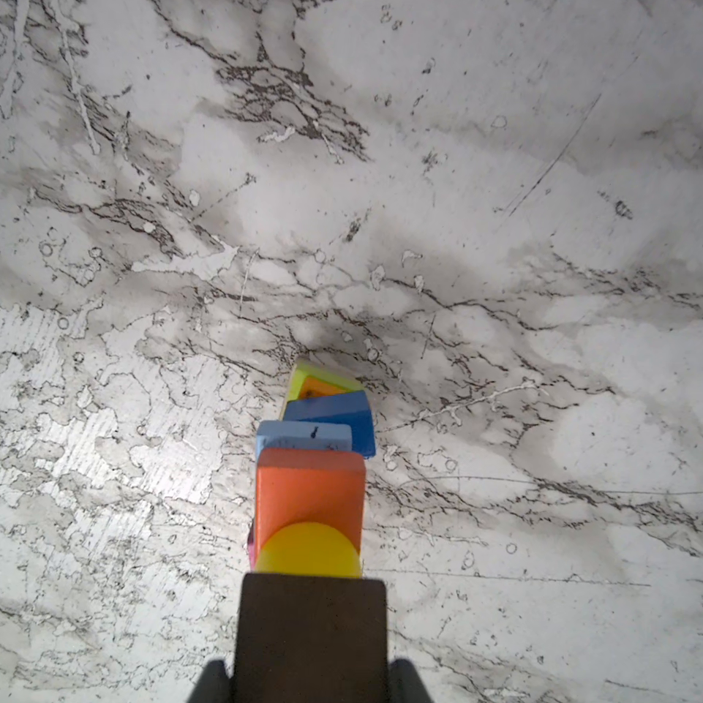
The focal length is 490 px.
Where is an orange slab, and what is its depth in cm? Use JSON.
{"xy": [311, 486], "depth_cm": 13.2}
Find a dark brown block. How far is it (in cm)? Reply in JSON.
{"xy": [311, 632], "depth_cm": 9.5}
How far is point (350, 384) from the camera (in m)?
0.21
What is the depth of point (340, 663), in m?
0.09
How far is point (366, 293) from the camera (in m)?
0.22
